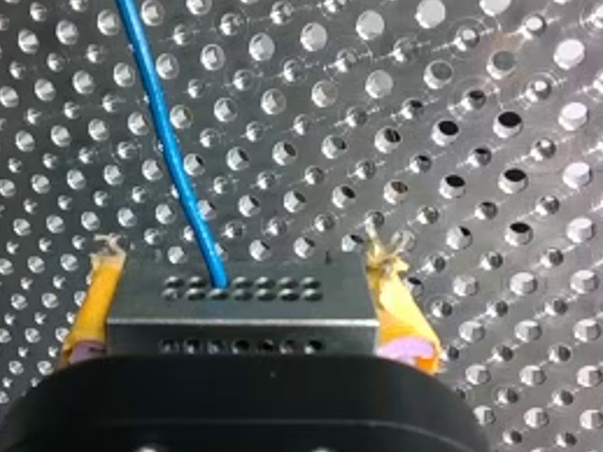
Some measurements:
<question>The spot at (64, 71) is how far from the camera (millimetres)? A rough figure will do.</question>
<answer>Close to 283 mm.</answer>
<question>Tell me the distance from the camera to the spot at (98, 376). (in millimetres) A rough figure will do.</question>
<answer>Estimated at 83 mm.</answer>
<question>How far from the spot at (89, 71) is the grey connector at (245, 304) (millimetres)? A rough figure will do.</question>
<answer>It comes to 203 mm.</answer>
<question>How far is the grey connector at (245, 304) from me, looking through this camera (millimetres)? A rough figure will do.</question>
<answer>Close to 108 mm.</answer>
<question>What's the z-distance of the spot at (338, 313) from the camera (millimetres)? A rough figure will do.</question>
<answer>It's 107 mm away.</answer>
